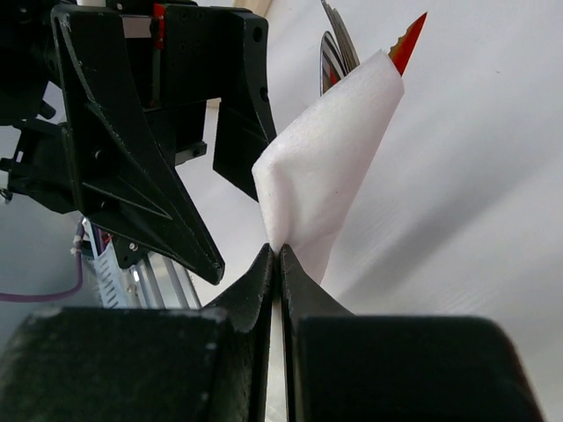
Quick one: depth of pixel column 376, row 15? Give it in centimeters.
37.2 cm

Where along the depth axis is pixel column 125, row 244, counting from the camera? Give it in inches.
17.3 in

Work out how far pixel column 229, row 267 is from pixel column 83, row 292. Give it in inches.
9.6 in

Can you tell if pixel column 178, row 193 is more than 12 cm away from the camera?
Yep

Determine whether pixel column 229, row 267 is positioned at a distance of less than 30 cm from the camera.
Nope

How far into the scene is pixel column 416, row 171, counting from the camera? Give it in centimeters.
29.6 cm

